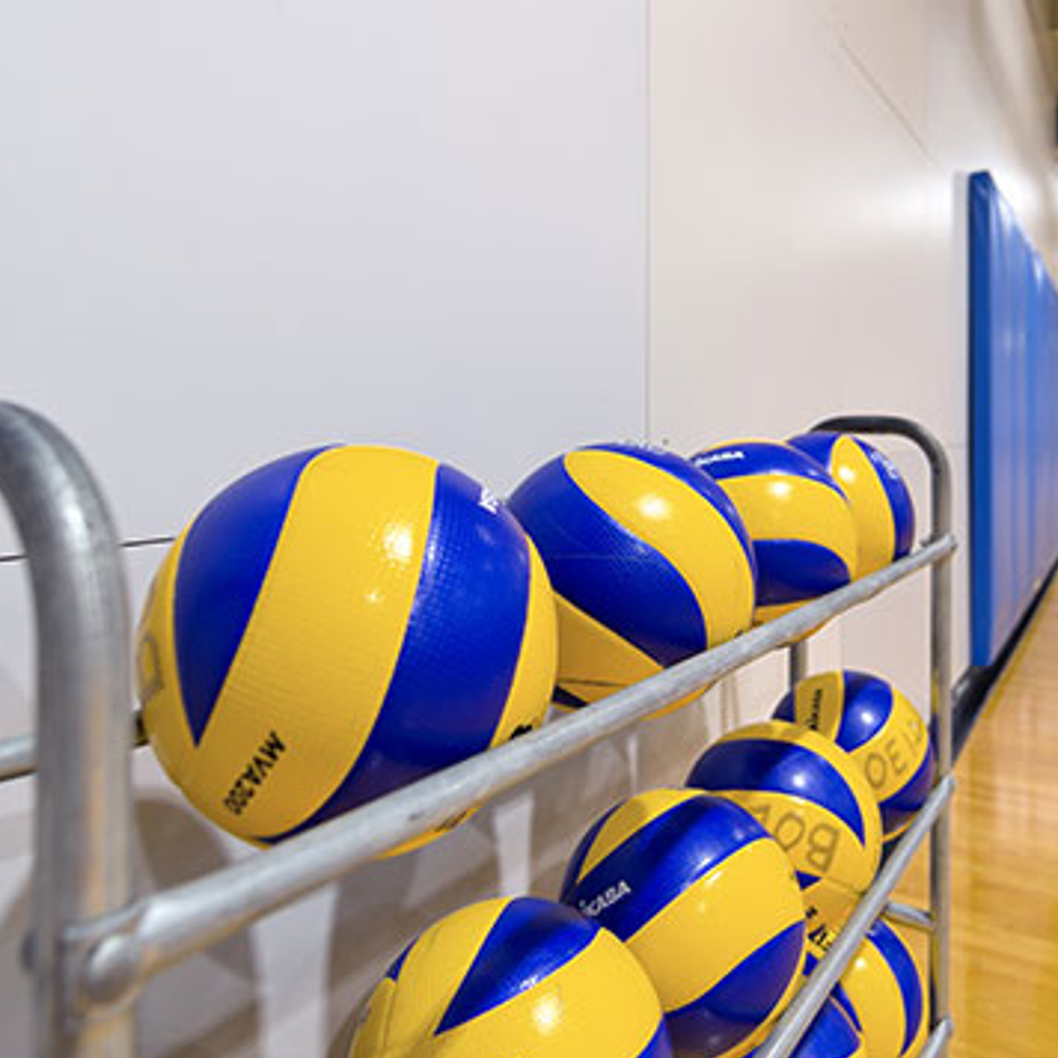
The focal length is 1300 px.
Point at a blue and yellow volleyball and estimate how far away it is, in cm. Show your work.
Position in the image: (340, 637)
Edge pixels: (150, 738), (524, 539)
Apparent size = sqrt((524 - 150)^2 + (738 - 539)^2) = 424 px
True size ≈ 21.0 cm
Depth = focal length * true size / apparent size = 1300 * 21.0 / 424 = 64.4 cm
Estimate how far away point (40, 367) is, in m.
0.767
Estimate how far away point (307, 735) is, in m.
0.627
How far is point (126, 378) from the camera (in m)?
0.820
